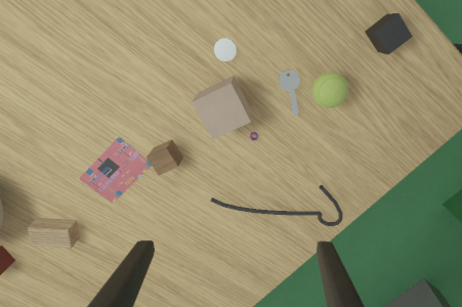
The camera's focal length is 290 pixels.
offset from gripper axis to the key: 4.4 cm right / 0.3 cm up
the coin left-right relation to gripper: Left
remaining end effector advance to the ball: 21.7 cm
the card distance (gripper tips): 32.1 cm
axial distance tip to the coin: 25.2 cm
tool-frame up/down offset to the coin: 4.5 cm up
the ball left-right offset from the gripper axis: 8.3 cm right
